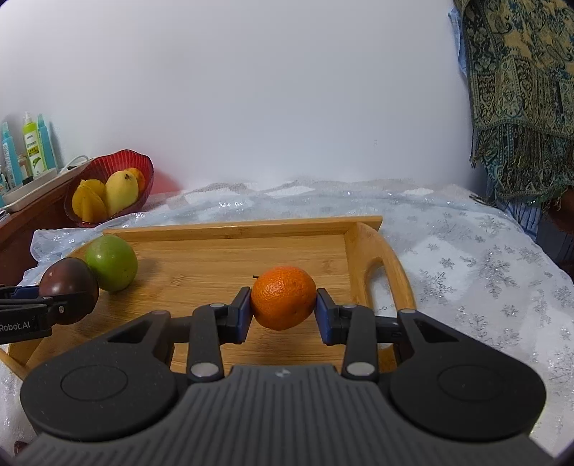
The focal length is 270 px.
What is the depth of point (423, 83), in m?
0.445
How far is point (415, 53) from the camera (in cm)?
41.6
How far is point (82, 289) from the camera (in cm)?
17.4
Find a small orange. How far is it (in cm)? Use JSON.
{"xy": [283, 302], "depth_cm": 12.3}
